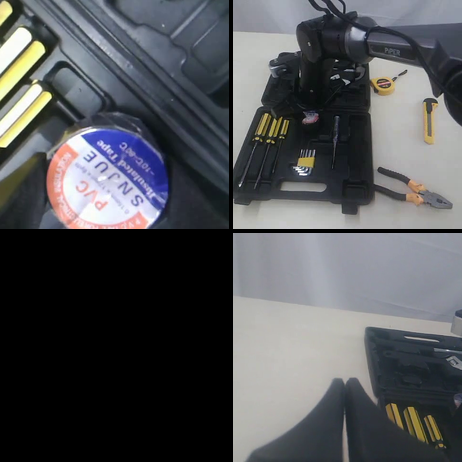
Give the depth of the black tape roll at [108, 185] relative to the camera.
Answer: 0.109 m
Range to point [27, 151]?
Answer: 0.136 m
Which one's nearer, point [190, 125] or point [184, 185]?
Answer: Point [184, 185]
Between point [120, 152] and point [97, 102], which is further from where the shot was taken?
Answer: Point [97, 102]
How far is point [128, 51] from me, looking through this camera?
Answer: 0.120 m
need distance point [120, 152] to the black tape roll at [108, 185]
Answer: 0.015 m
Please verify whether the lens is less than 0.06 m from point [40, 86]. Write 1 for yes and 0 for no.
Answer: 0
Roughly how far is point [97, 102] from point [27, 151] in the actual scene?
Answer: 0.045 m
